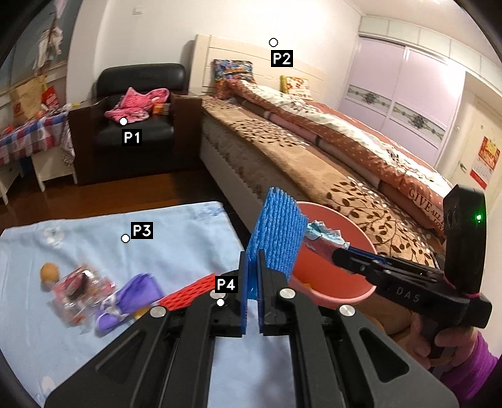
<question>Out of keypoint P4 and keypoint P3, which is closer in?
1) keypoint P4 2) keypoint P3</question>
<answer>1</answer>
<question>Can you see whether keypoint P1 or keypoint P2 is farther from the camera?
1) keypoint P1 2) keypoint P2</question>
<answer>2</answer>
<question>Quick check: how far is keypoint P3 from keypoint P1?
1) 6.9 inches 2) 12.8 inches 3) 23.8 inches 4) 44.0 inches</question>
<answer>4</answer>
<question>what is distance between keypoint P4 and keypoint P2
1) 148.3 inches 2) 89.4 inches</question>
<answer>2</answer>
